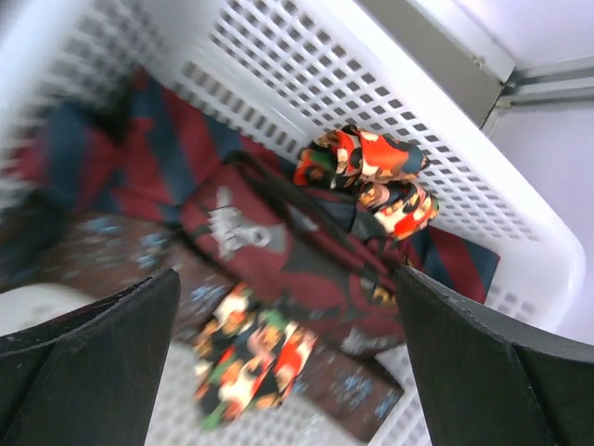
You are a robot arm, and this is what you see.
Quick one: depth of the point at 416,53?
319 mm
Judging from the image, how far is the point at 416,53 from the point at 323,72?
161 mm
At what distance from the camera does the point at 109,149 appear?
164 mm
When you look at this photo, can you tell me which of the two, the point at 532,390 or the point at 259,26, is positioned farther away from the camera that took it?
the point at 259,26
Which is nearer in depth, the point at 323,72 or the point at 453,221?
the point at 323,72
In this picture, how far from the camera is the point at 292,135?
269 mm
